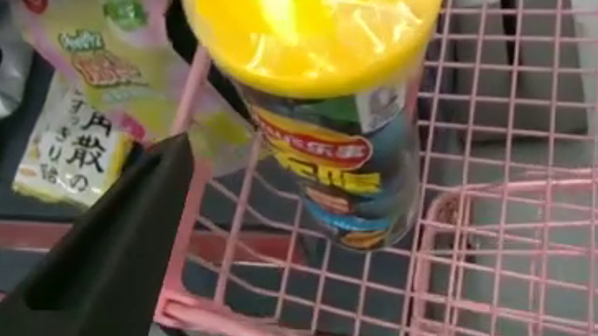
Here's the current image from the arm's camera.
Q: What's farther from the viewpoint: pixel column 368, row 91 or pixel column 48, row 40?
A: pixel column 48, row 40
